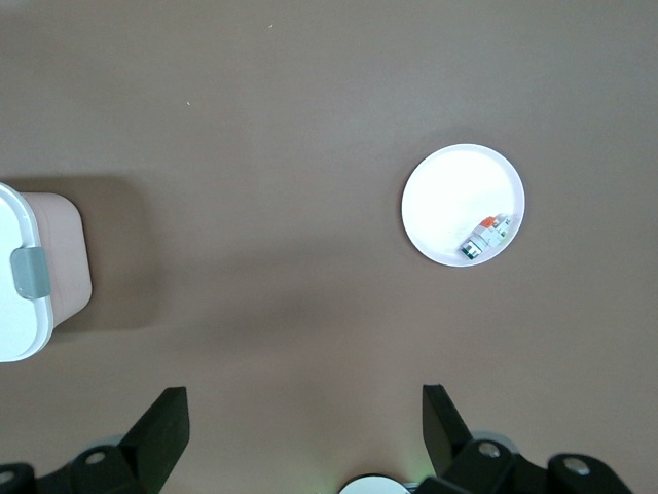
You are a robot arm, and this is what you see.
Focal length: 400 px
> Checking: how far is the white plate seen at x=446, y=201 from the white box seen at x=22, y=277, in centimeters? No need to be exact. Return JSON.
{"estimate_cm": 58}
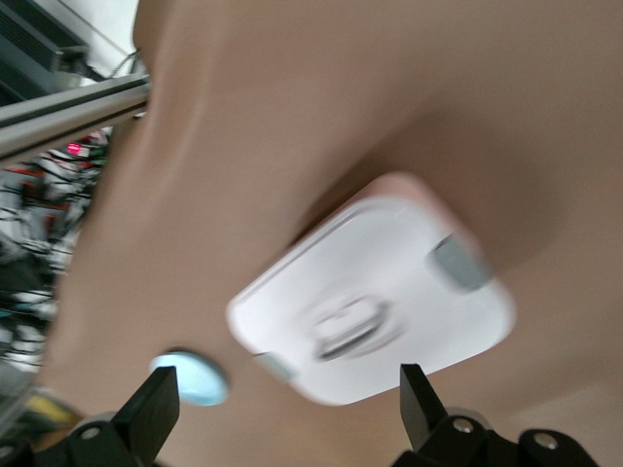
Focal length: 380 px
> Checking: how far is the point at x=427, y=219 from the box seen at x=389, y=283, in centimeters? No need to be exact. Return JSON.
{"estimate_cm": 9}
